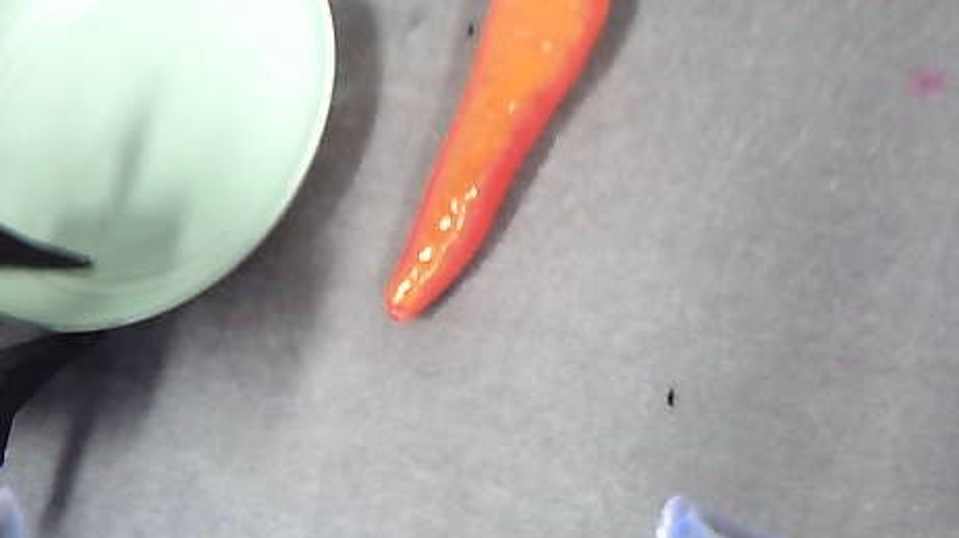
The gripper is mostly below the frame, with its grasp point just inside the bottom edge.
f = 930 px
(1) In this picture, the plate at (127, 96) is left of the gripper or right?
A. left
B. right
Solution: A. left
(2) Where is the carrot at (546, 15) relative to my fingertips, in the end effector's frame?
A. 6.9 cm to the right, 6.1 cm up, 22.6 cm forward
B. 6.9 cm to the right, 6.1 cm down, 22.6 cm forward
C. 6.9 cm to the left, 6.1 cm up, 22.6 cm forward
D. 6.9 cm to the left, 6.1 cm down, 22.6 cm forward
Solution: A. 6.9 cm to the right, 6.1 cm up, 22.6 cm forward
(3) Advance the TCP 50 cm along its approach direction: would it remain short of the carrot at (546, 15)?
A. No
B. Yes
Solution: A. No
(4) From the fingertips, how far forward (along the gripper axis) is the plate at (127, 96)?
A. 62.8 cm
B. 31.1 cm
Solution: B. 31.1 cm
